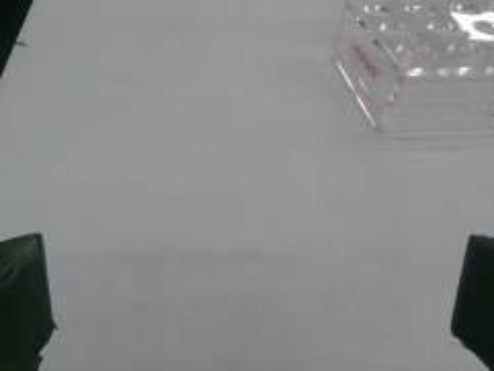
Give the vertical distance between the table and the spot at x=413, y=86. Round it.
Its height is 2 cm.

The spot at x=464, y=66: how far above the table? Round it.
It's 3 cm up.

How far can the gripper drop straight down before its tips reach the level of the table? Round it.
The drop is 4 cm.

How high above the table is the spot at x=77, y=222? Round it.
Its height is 0 cm.

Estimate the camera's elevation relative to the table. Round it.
It's 13 cm up.

